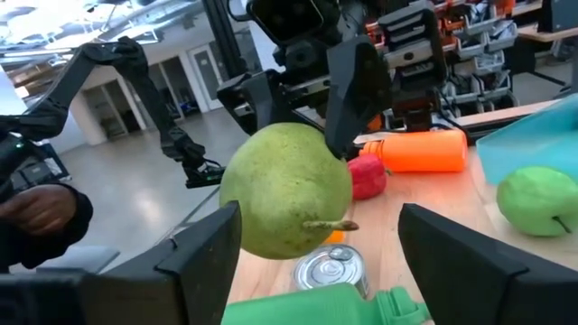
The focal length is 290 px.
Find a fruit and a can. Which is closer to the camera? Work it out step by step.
Fruit: at (285, 177), depth ≈ 13.6 cm
Can: at (334, 265), depth ≈ 34.2 cm
Comparison: 13.6 < 34.2
Closer: fruit
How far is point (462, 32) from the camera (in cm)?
178.1
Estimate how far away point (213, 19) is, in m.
0.618
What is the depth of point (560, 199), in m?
0.299
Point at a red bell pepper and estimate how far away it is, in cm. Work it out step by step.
Location: (366, 167)
Opposite edges: (365, 154), (372, 197)
Apparent span = √((372 - 365)² + (197 - 154)²) = 44 px
True span ≈ 7.5 cm
Depth = focal length × true span / apparent span = 290 × 7.5 / 44 = 49.4 cm
